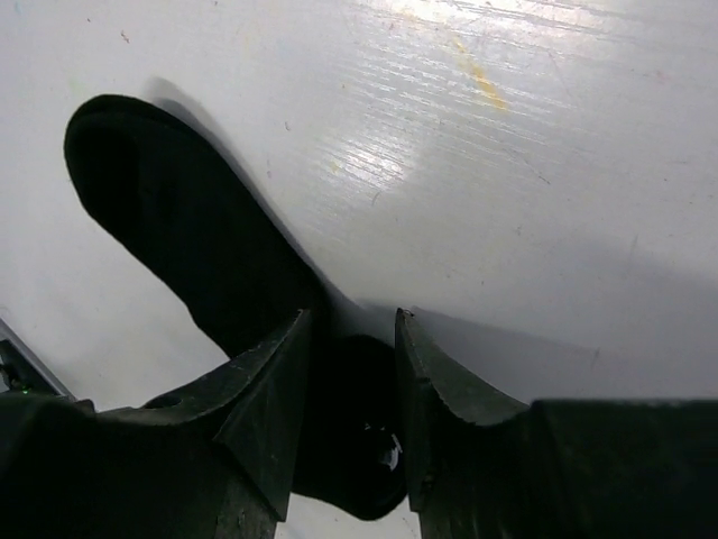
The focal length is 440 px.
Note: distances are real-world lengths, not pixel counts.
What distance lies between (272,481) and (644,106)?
11.3 cm

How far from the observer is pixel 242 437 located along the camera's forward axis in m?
0.074

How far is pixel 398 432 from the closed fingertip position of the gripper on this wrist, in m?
0.045

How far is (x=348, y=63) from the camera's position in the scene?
0.423 feet

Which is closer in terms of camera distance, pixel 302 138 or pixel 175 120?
pixel 302 138

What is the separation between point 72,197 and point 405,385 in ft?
0.889

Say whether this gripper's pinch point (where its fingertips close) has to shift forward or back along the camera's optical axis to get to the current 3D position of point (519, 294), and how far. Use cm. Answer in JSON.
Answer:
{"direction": "back", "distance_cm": 2.7}

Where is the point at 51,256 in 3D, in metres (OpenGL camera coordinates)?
(-0.250, 0.008, -0.345)

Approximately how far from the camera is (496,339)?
0.132 m

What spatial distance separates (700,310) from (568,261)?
0.097 feet

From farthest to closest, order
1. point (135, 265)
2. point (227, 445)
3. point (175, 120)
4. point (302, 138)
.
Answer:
point (135, 265) > point (175, 120) > point (302, 138) > point (227, 445)

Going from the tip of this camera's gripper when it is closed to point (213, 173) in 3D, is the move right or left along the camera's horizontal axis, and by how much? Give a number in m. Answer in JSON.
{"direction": "left", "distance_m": 0.056}

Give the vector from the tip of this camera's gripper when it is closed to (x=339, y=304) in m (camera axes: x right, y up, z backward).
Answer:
(-0.006, 0.004, -0.018)

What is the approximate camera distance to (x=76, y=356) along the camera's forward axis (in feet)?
1.301

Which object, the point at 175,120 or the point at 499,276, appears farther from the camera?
the point at 175,120

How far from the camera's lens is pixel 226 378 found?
88 mm

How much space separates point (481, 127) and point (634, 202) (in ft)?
0.132

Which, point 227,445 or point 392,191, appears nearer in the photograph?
point 227,445

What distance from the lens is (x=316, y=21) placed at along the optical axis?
0.130 metres

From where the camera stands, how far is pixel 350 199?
0.481ft

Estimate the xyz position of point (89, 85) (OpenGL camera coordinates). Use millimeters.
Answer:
(-141, 91, -220)

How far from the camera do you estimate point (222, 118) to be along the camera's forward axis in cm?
16.9

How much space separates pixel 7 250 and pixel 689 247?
1.705 ft

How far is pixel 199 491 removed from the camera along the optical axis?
2.37 inches

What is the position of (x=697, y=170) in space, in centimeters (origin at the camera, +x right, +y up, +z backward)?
(6.8, 2.0, -9.0)

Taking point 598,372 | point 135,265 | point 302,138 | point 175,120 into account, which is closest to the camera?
point 598,372

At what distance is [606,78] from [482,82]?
2.8 centimetres
